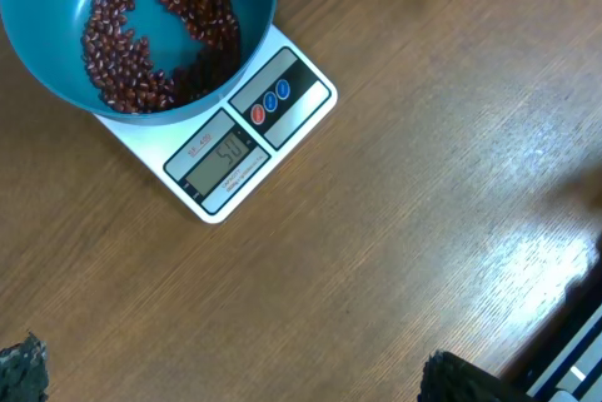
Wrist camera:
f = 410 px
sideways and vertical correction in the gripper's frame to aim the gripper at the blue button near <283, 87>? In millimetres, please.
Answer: 34 mm to the right, 29 mm up
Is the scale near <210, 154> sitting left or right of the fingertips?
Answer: left
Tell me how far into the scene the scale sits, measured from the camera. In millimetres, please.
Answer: 319 mm
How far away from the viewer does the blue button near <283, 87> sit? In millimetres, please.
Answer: 326 mm
